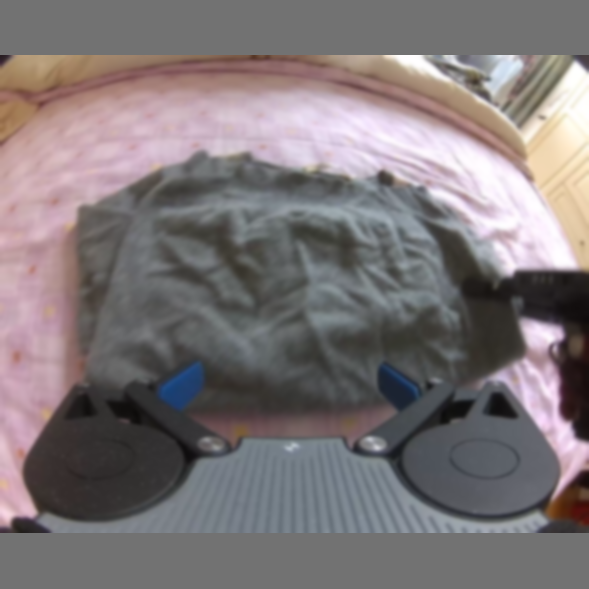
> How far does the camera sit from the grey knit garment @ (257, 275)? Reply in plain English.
The camera is 0.201 m from the grey knit garment @ (257, 275).
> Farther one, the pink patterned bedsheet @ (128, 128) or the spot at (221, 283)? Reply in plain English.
The pink patterned bedsheet @ (128, 128), by depth.
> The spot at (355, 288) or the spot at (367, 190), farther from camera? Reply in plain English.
The spot at (367, 190) is farther.
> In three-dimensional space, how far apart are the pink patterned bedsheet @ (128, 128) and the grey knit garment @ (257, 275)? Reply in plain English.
They're about 0.290 m apart.
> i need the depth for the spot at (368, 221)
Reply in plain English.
I'd say 0.256 m.
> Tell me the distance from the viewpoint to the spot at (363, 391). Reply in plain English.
0.192 m or so.
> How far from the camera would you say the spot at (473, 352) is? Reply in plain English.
It's roughly 0.227 m from the lens.
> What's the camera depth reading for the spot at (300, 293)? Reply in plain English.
It's 0.202 m away.
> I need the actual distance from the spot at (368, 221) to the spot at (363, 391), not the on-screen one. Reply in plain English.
That's roughly 0.161 m.
